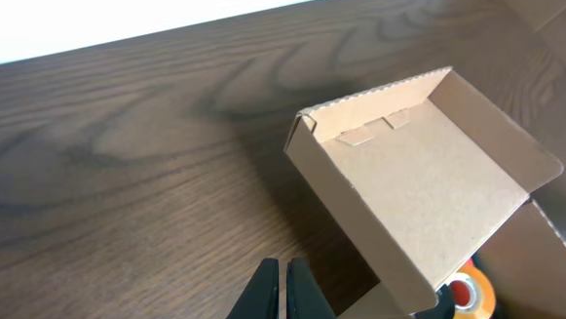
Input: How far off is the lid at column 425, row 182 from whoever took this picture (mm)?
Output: 258 millimetres.
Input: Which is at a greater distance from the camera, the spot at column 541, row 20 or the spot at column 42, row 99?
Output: The spot at column 541, row 20.
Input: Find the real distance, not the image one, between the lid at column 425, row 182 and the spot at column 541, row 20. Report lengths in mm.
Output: 835 millimetres.
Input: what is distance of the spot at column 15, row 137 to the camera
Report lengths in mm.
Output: 239 millimetres.
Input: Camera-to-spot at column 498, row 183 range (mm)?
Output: 282 millimetres.
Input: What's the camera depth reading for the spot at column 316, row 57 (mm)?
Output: 421 millimetres.
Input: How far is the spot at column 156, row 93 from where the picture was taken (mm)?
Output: 304 millimetres.
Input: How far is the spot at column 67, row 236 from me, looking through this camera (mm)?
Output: 223 millimetres.
